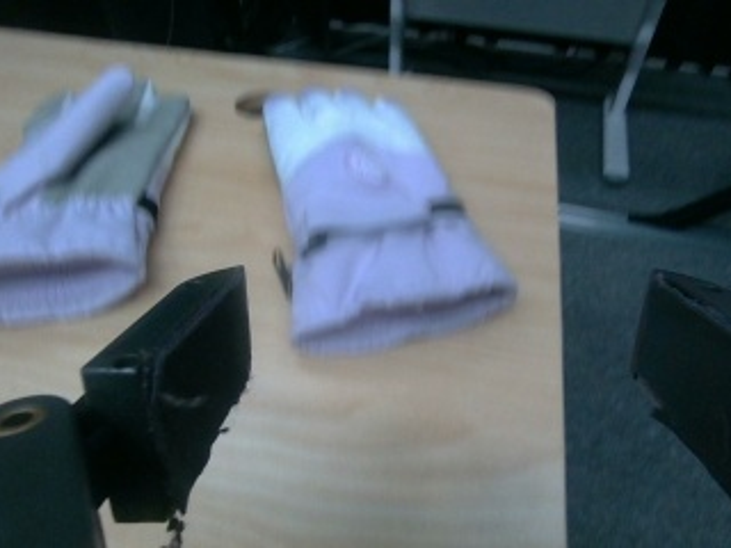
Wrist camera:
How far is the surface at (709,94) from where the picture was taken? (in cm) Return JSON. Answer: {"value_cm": 177.3}
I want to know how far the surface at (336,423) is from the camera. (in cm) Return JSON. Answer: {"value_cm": 22.7}
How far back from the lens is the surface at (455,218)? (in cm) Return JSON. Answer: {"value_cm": 27.7}
